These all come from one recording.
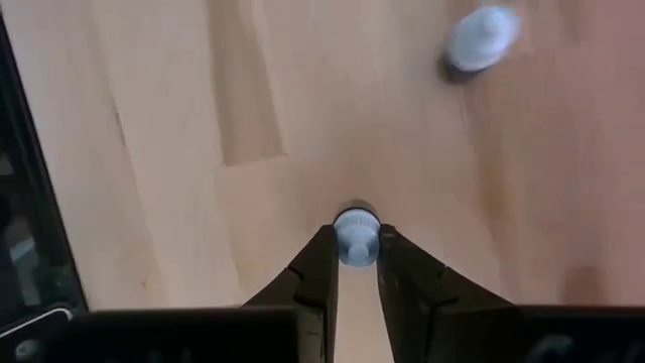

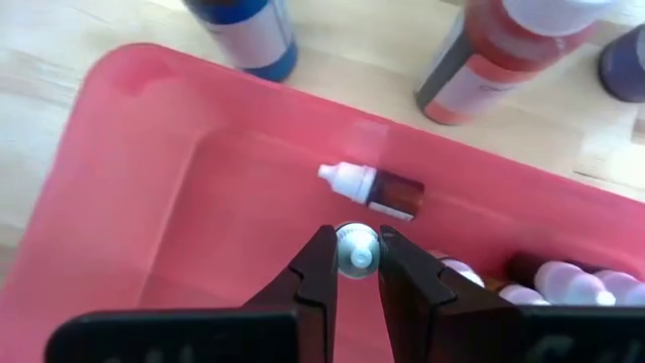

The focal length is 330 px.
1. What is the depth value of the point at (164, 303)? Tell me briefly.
Approximately 163 mm.
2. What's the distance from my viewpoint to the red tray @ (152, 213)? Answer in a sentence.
The red tray @ (152, 213) sits about 163 mm away.
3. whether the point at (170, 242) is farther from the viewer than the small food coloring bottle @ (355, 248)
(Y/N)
Y.
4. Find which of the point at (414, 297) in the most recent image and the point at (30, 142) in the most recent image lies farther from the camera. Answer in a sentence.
It would be the point at (30, 142) in the most recent image.
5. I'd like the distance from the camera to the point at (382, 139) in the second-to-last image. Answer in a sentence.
Its depth is about 144 mm.
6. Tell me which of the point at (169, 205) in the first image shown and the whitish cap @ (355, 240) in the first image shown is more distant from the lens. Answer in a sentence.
The point at (169, 205) in the first image shown, it's more distant.
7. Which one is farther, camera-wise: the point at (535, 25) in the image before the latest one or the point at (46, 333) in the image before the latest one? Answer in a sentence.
The point at (46, 333) in the image before the latest one, it's more distant.
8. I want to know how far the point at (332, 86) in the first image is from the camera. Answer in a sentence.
The depth is 145 mm.
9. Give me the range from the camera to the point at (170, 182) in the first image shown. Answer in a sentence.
The depth is 164 mm.
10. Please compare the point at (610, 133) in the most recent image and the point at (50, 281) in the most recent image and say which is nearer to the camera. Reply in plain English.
Should be the point at (50, 281) in the most recent image.
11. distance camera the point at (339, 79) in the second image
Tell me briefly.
Estimated at 169 mm.
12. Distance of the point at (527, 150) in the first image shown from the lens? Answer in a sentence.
The depth is 135 mm.
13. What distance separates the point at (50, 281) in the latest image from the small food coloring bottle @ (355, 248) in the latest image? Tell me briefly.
Estimated: 105 mm.
